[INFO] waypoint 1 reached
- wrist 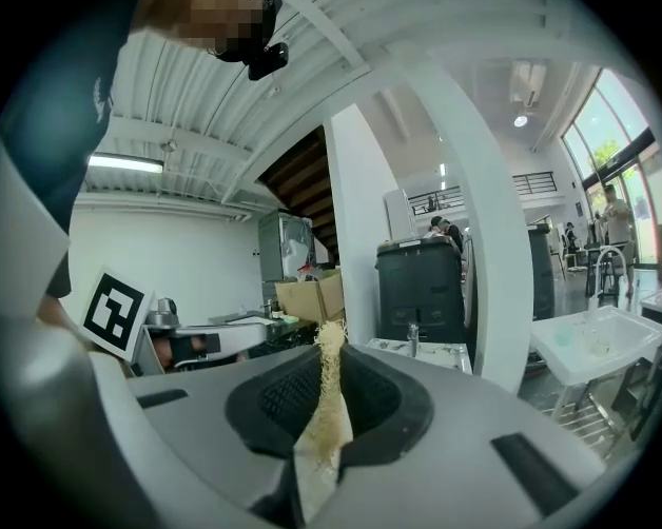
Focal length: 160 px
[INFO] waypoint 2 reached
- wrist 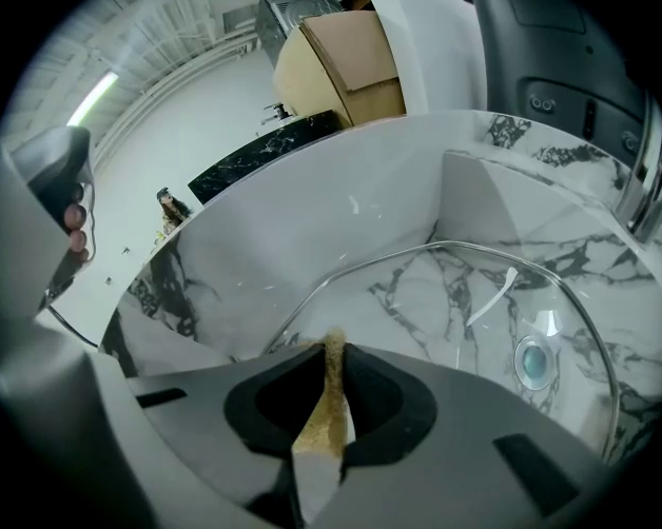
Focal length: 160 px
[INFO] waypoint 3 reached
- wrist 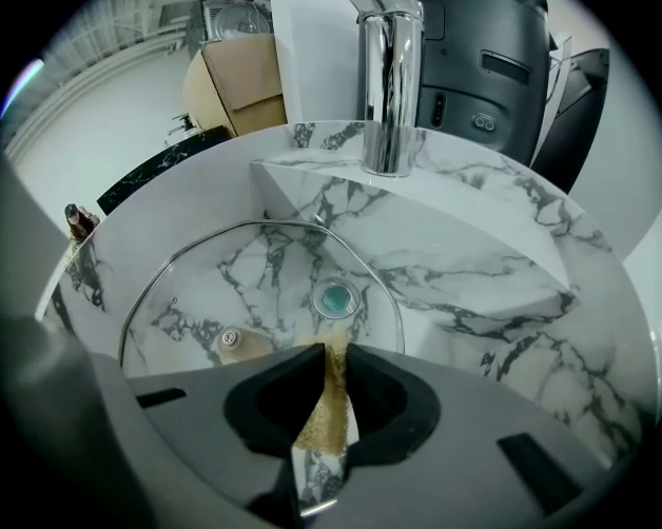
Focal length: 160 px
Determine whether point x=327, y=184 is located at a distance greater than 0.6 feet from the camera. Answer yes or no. no
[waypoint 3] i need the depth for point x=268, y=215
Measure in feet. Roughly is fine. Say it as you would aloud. one foot
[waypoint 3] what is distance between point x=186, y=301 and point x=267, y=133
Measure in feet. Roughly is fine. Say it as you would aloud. one foot
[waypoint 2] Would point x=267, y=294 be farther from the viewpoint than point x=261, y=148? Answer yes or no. no
